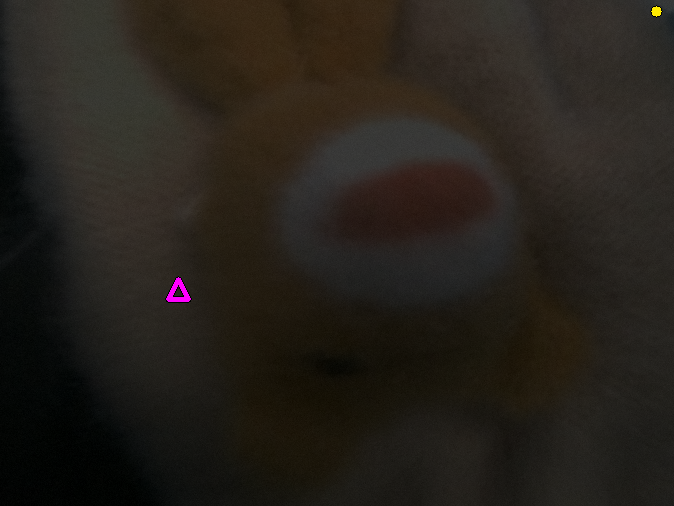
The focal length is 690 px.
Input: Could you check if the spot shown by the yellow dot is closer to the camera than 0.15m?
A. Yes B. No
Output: A.
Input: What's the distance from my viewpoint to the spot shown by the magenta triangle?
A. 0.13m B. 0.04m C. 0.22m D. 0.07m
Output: D.
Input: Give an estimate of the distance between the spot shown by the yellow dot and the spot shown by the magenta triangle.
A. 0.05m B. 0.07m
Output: B.
